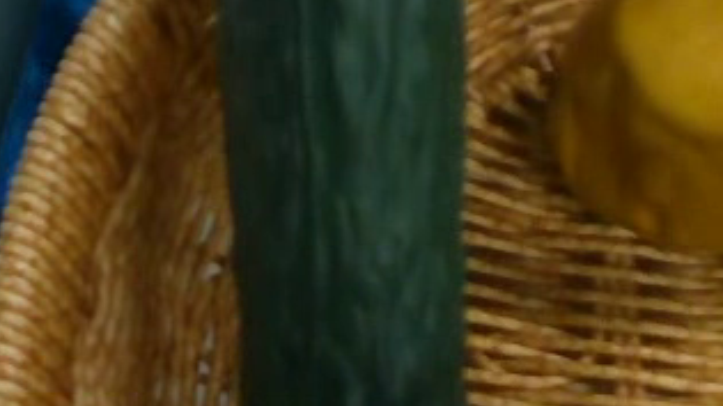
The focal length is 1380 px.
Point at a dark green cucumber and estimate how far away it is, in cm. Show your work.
Pixel: (343, 161)
Edge pixels: (230, 169), (462, 162)
Size in pixels = sqrt((462 - 230)^2 + (169 - 162)^2) = 232 px
Real size: about 3.6 cm
Depth = focal length * real size / size in pixels = 1380 * 3.6 / 232 = 21.4 cm
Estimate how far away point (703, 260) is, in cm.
27.4
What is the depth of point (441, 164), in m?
0.211
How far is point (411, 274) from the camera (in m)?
0.207
